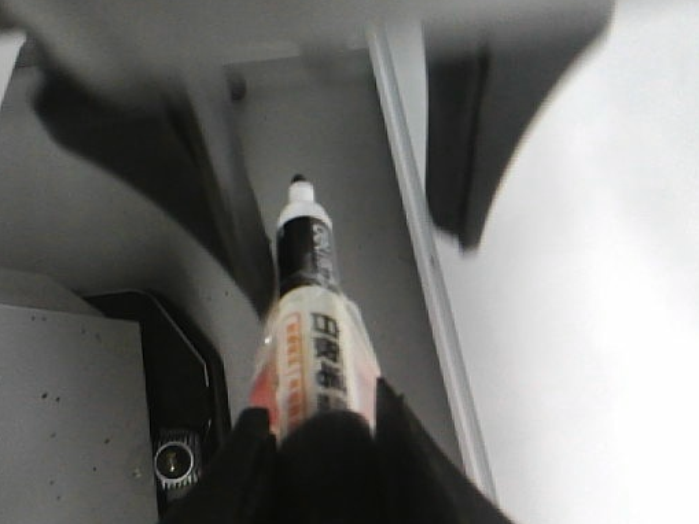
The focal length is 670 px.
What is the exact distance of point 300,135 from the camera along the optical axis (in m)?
1.23

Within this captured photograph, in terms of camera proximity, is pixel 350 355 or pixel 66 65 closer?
pixel 66 65

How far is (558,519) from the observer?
0.36 meters

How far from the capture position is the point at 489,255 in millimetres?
403

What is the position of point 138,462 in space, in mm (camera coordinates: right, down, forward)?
(-257, 244, 810)

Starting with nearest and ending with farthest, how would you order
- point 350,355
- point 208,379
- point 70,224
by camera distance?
point 350,355, point 208,379, point 70,224

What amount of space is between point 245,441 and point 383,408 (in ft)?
0.08

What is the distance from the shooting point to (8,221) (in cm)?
111.2

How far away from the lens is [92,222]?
3.706 ft

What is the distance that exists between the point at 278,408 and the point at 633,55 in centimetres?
29.2

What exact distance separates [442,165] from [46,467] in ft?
1.95

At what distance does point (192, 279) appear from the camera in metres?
1.12

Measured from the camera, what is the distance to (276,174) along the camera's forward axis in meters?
1.20

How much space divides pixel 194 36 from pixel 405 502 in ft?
0.20

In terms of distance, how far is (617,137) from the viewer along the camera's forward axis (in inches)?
13.55

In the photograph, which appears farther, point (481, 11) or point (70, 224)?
point (70, 224)

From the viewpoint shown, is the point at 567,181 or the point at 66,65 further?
the point at 567,181

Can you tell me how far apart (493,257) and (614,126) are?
0.10m

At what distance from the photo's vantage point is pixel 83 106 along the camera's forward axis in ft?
0.38

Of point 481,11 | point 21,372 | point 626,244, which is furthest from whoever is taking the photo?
point 21,372

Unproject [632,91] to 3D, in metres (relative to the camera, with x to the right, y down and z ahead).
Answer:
(0.137, -0.083, 0.339)

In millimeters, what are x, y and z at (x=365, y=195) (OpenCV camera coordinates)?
(29, -118, 1201)

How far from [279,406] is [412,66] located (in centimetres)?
37.8
